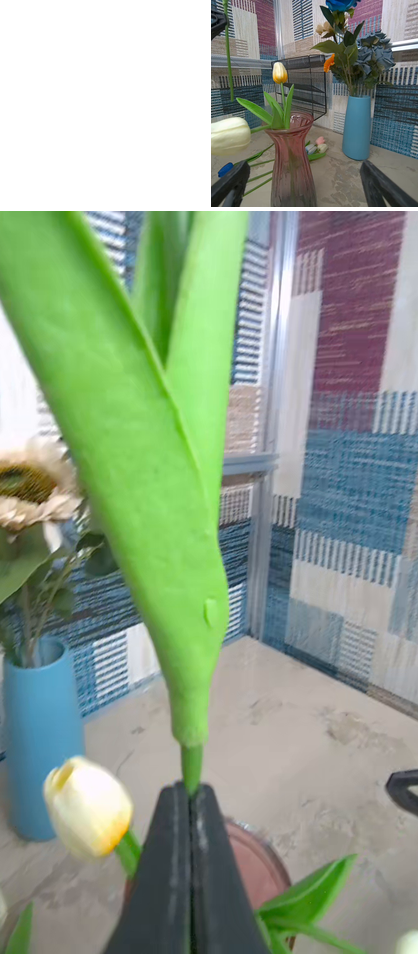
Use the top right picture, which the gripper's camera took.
Lining up with the yellow tulip at pixel column 280, row 72 — what's the left/right and up/down move for the gripper? (in centimetres) No need to be exact. Format: JSON Use signs: + is right and up.
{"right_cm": -5, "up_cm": 3}
whats the distance gripper tips -> the drooping white tulip at pixel column 225, row 136
(in centimetres) No need to be exact. Format: JSON
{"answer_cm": 8}
What advance is still needed to bring the fingertips level with the yellow tulip at pixel column 280, row 72? (in centimetres) No need to be exact. Format: JSON
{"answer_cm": 19}
